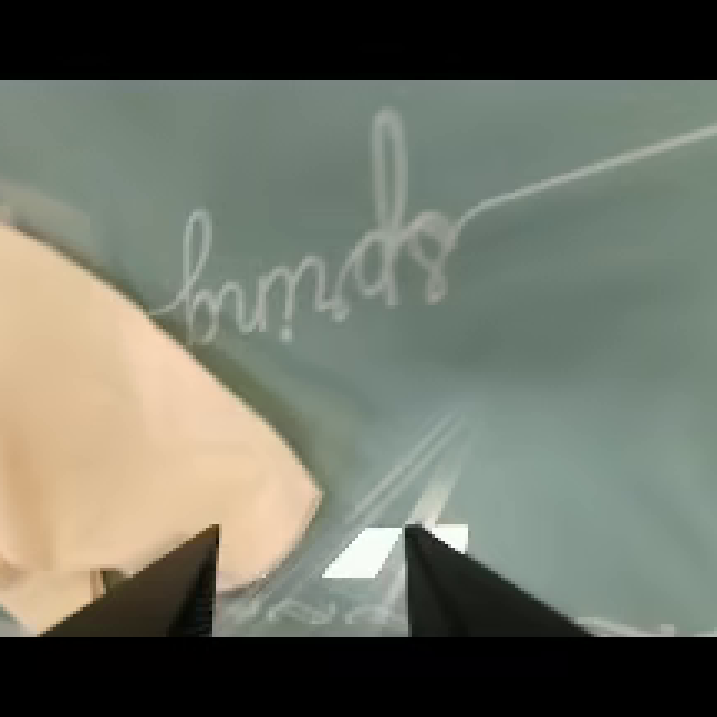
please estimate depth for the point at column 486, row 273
Roughly 17.6 centimetres

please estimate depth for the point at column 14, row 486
Roughly 27.5 centimetres

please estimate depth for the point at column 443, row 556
Roughly 17.2 centimetres

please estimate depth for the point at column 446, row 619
Roughly 15.8 centimetres

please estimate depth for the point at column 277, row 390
Roughly 22.6 centimetres

